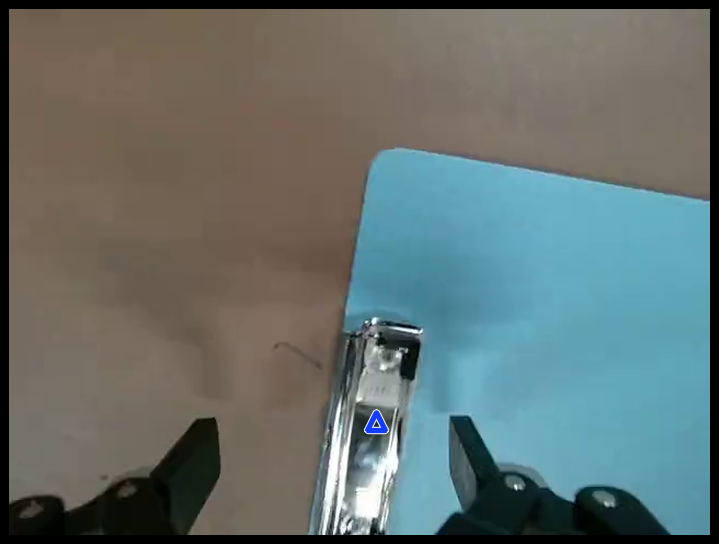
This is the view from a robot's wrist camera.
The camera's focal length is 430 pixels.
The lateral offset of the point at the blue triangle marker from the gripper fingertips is 1.4 centimeters to the right.
